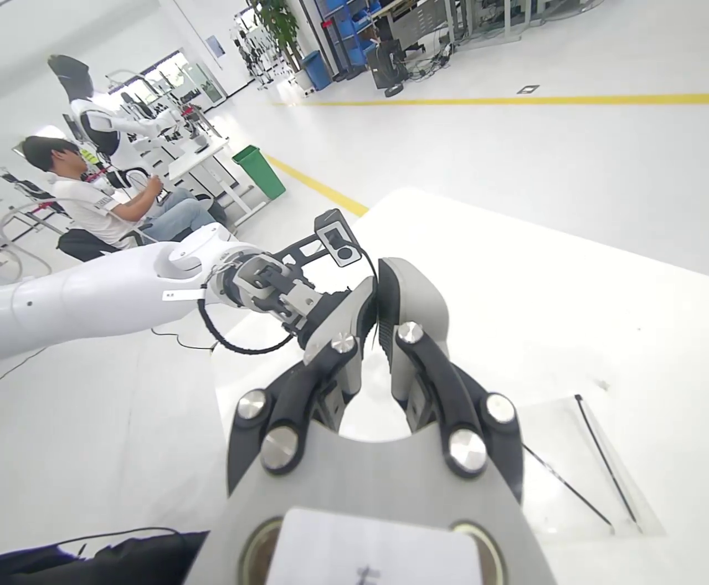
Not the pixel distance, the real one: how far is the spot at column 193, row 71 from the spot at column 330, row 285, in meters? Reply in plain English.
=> Measured point to point, the spot at column 193, row 71 and the spot at column 330, row 285 are 6.92 meters apart.
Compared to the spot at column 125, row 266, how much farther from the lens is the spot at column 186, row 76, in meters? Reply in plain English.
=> Relative to the spot at column 125, row 266, the spot at column 186, row 76 is further back by 4.60 meters.
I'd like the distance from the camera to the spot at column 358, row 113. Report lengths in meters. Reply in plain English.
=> The z-distance from the camera to the spot at column 358, row 113 is 3.28 meters.
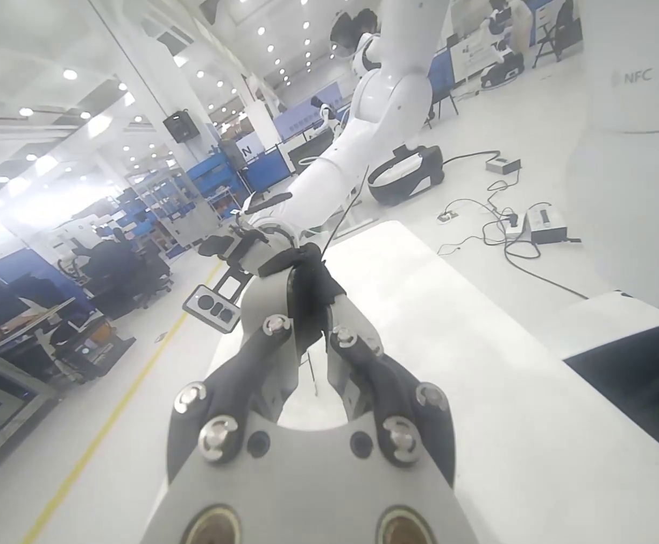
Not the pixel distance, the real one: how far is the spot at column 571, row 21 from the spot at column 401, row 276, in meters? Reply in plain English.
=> Measured point to point, the spot at column 571, row 21 and the spot at column 401, row 276 are 5.97 meters apart.
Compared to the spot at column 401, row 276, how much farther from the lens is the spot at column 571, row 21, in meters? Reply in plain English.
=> Relative to the spot at column 401, row 276, the spot at column 571, row 21 is further back by 3.26 meters.
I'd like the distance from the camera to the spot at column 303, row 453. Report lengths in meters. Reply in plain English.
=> The z-distance from the camera to the spot at column 303, row 453 is 0.06 meters.
